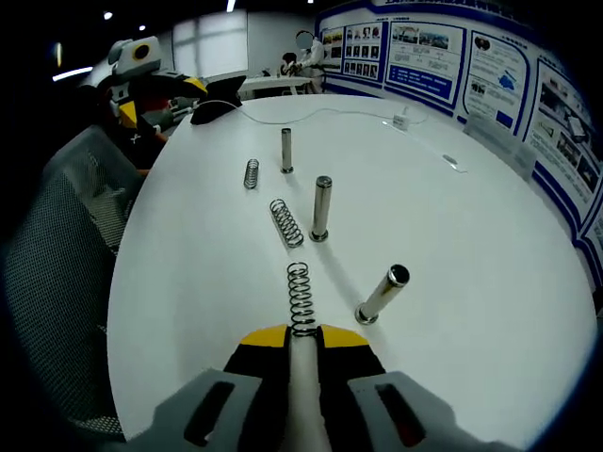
Which has more distance from the camera: the surface at (252,100) or the surface at (460,253)?
Answer:
surface at (252,100)
From where the camera stands, is the surface at (345,74) or the surface at (211,319) closer?
Answer:
surface at (211,319)
Which has the larger distance to the camera, the surface at (368,174) or the surface at (320,242)?
Answer:
surface at (368,174)
Depth estimate for the surface at (202,90), please. Measure in cm.
Answer:
19
